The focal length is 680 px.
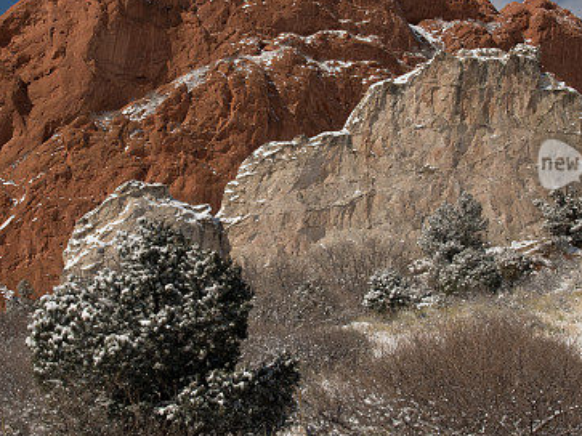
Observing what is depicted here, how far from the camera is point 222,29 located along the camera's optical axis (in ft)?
205

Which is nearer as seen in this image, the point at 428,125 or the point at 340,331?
the point at 340,331

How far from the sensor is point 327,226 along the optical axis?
128 ft

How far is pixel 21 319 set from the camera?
24.7m

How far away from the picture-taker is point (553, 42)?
74.4 meters

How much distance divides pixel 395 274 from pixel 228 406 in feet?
56.4

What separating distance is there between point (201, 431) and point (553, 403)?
3.75 metres

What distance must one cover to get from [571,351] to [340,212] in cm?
2972

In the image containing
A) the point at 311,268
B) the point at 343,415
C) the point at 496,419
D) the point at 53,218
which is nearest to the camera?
the point at 496,419

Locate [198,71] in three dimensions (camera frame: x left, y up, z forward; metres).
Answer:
(8.28, 13.02, 59.01)

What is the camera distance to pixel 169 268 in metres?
8.17

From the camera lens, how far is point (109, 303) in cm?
782

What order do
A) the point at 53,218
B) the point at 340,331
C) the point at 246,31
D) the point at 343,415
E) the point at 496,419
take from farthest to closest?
the point at 246,31 → the point at 53,218 → the point at 340,331 → the point at 343,415 → the point at 496,419

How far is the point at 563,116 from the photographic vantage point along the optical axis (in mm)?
38718

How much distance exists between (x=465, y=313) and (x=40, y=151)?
44.2m

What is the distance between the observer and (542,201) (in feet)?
115

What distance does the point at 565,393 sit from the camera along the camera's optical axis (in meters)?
7.65

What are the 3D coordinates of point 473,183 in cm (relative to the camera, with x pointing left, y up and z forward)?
(-1007, 200, 3841)

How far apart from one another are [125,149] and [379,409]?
48.9 meters

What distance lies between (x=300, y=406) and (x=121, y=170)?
46.2m

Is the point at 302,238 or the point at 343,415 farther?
the point at 302,238

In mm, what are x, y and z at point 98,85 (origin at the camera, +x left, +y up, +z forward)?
(16666, 11456, 57226)
